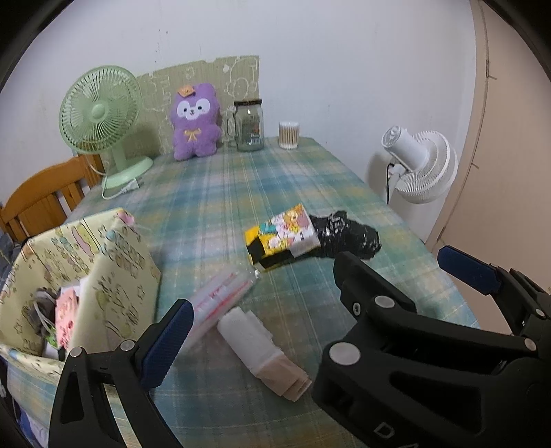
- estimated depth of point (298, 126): 0.506m
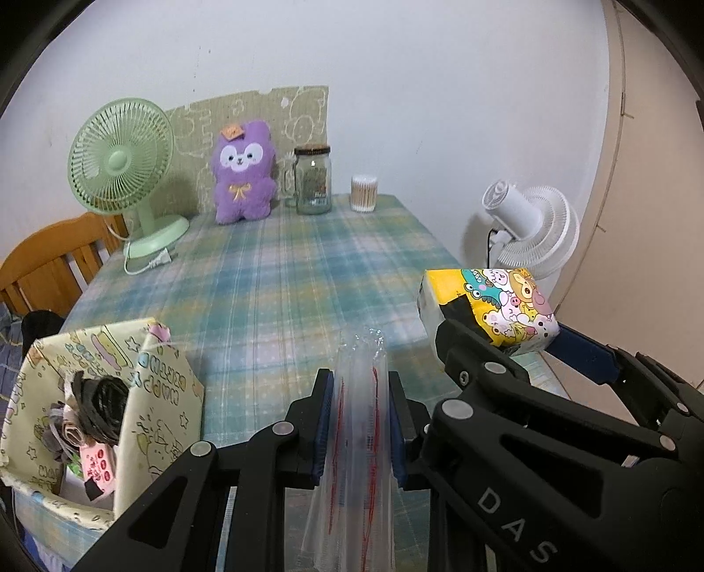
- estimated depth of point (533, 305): 0.128m
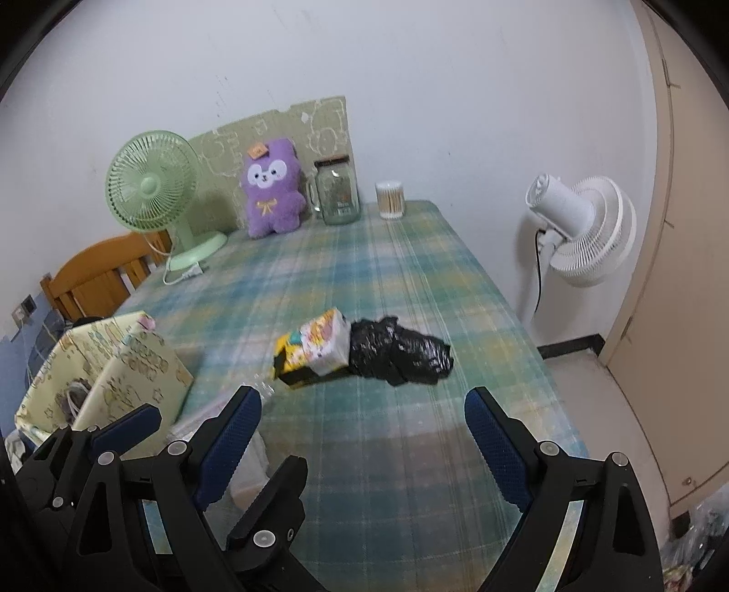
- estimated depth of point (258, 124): 0.510m
